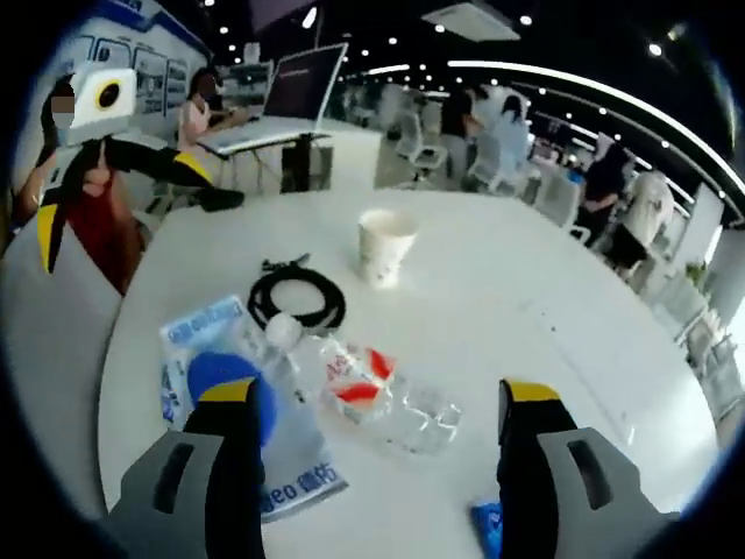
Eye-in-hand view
The paper cup at <384, 245> — how long is it?

About 10.2 cm.

What's the grasp width for the paper cup at <384, 245>?

About 6.0 cm.

Which one is less deep in the scene, the blue-printed bag at <204, 349> or the paper cup at <384, 245>?

The blue-printed bag.

which is nearer, the white table at <582, 338> or the laptop at <297, 87>

The white table.

